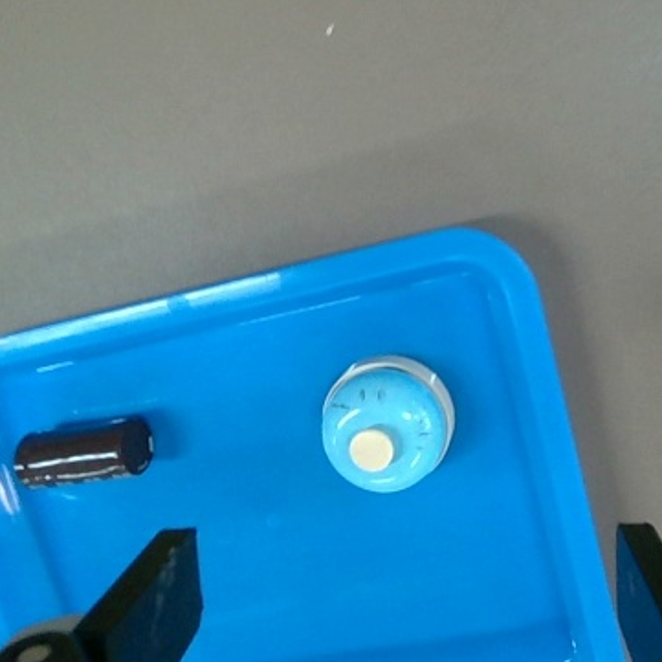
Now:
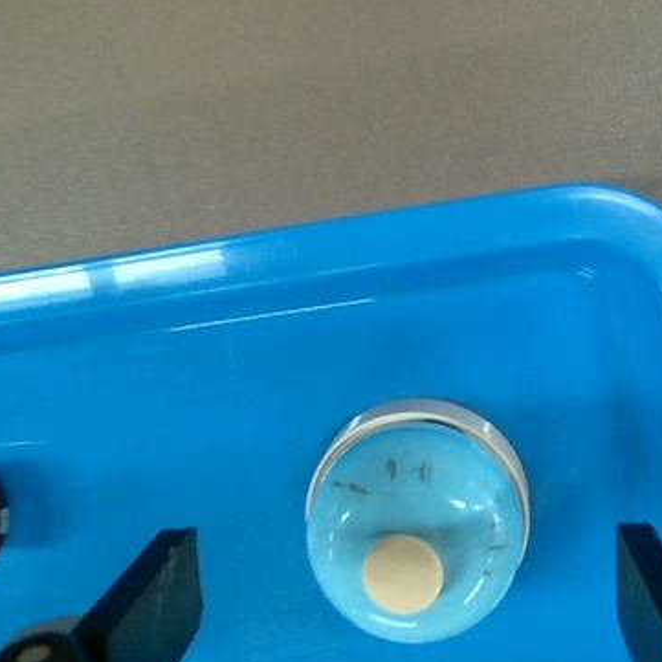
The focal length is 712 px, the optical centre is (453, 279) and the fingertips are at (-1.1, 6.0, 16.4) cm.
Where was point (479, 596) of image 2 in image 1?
[417, 461]
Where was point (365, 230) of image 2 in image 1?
[336, 265]
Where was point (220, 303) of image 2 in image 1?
[265, 307]
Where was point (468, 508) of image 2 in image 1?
[406, 413]
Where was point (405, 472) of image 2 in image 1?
[370, 396]
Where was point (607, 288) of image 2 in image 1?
[481, 288]
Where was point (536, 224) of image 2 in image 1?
[434, 253]
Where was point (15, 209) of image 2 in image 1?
[138, 263]
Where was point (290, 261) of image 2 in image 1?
[297, 284]
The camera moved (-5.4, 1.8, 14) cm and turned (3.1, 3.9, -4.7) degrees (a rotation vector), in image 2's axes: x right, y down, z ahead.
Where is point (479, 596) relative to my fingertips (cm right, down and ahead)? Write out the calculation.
Match in image 1: (417, 461)
Lens distortion: small
Without the rotation = (417, 461) rotated by (-3.1, -3.9, 4.7) degrees = (351, 498)
Parallax in x = 351 - 479 = -128 px
Pixels from centre = 351 - 453 = -102 px
Depth = (focal length * move right - pixels from centre * move ahead) / parallax = (712 * (-5.4) - (-102) * 14) / (-128) = (-3844.8 - (-1428)) / (-128) = -2416.8 / (-128) = 18.9 cm
Right of the camera = (x - centre x) * depth / focal length = (479 - 453) * 18.9 / 712 = 0.7 cm
Down from the camera = (y - centre y) * depth / focal length = (596 - 279) * 18.9 / 712 = 8.4 cm
Offset = (right, down, depth) - fingertips = (0.7, 8.4, 18.9) - (-1.1, 6.0, 16.4) = (1.8, 2.4, 2.5) cm
If I closed now, would that point be between the fingertips? no
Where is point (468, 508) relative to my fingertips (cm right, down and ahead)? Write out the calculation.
Match in image 1: (406, 413)
Lens distortion: small
Without the rotation = (406, 413) rotated by (-3.1, -3.9, 4.7) degrees = (344, 448)
Parallax in x = 344 - 468 = -124 px
Pixels from centre = 344 - 453 = -109 px
Depth = (focal length * move right - pixels from centre * move ahead) / parallax = (712 * (-5.4) - (-109) * 14) / (-124) = (-3844.8 - (-1526)) / (-124) = -2318.8 / (-124) = 18.7 cm
Right of the camera = (x - centre x) * depth / focal length = (468 - 453) * 18.7 / 712 = 0.4 cm
Down from the camera = (y - centre y) * depth / focal length = (508 - 279) * 18.7 / 712 = 6.0 cm
Offset = (right, down, depth) - fingertips = (0.4, 6.0, 18.7) - (-1.1, 6.0, 16.4) = (1.5, 0.0, 2.3) cm
If I closed now, would that point be between the fingertips? no
